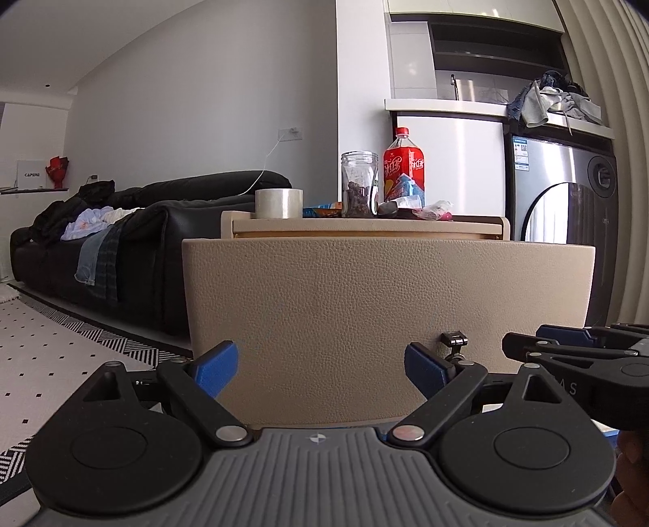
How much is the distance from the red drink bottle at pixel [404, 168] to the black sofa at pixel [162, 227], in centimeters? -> About 77.3 cm.
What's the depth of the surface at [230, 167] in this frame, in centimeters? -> 206.5 cm.
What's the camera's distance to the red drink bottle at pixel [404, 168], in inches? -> Approximately 24.5 in.
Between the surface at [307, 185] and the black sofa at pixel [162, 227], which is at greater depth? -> The surface at [307, 185] lies farther out.
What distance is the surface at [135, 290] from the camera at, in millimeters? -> About 1021 mm from the camera.
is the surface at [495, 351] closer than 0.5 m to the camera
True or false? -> true
